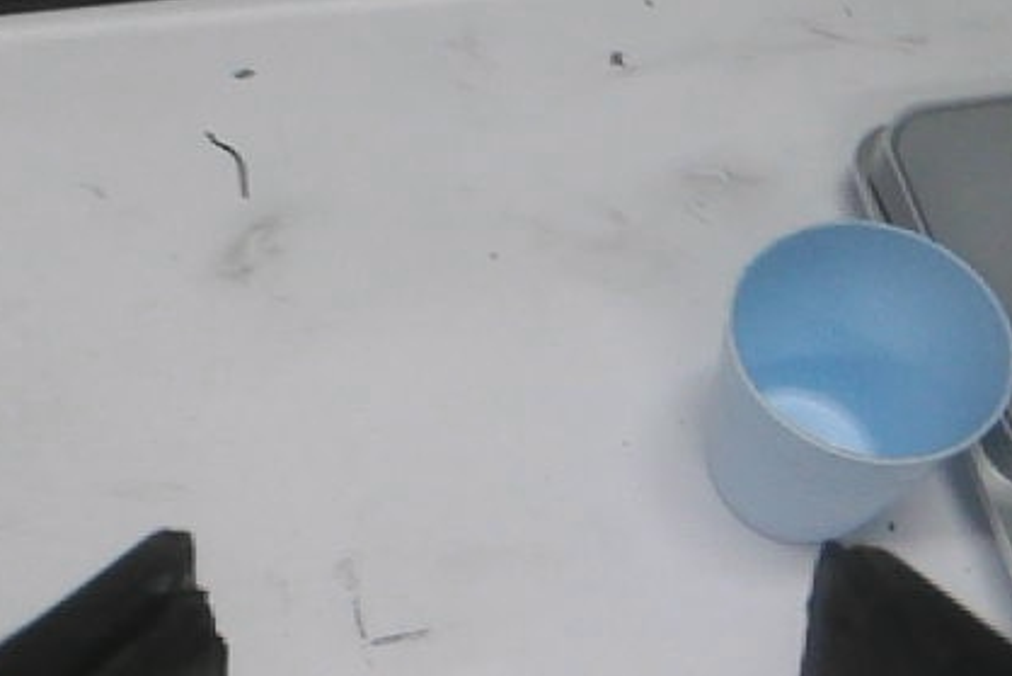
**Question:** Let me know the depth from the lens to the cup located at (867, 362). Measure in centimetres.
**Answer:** about 37.5 cm

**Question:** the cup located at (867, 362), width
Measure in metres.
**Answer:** about 0.096 m

